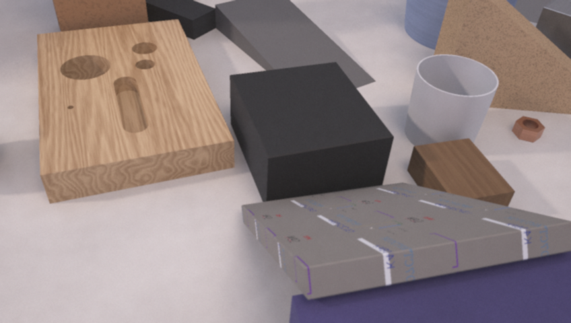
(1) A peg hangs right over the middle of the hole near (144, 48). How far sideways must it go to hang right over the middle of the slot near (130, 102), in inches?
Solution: Around 3.2 inches
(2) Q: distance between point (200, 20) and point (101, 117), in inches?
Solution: Around 7.1 inches
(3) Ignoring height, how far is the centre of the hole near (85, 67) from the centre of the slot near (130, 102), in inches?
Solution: Around 2.5 inches
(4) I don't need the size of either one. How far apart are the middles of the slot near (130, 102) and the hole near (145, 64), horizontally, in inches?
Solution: Around 2.2 inches
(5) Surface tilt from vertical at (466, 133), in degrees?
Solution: Around 3°
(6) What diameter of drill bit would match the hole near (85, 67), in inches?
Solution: Around 1.5 inches
